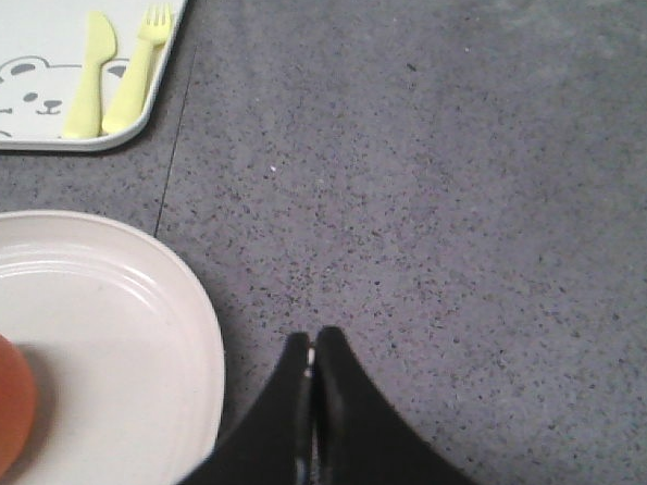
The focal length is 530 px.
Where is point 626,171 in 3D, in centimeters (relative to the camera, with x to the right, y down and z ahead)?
(19.2, -4.5, 34.5)

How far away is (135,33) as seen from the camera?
0.419 m

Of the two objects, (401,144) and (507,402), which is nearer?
(507,402)

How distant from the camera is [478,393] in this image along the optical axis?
0.246 metres

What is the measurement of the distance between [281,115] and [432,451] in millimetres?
321

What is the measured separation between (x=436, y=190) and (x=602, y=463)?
0.539ft

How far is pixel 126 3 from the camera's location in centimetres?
45.0

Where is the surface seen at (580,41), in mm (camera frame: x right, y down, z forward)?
(212, -166, 445)

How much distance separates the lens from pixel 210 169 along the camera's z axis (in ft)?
1.086

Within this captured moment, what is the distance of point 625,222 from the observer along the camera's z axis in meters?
0.317

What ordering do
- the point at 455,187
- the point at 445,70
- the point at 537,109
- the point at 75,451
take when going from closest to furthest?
1. the point at 75,451
2. the point at 455,187
3. the point at 537,109
4. the point at 445,70

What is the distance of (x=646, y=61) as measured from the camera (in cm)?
43.0

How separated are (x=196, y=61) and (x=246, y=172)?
0.131 m

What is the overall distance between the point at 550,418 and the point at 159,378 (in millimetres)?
173

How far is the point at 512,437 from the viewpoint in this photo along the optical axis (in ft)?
0.768

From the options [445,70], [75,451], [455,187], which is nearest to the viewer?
[75,451]

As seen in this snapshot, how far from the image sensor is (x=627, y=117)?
0.381m

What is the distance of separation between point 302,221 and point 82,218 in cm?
11.6

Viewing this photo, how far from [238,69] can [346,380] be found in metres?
0.353

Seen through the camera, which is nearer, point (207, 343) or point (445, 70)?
point (207, 343)

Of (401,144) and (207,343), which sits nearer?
(207,343)

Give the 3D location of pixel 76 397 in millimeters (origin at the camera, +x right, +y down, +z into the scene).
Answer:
(-108, 68, 237)

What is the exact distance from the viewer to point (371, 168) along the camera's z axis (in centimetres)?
33.8
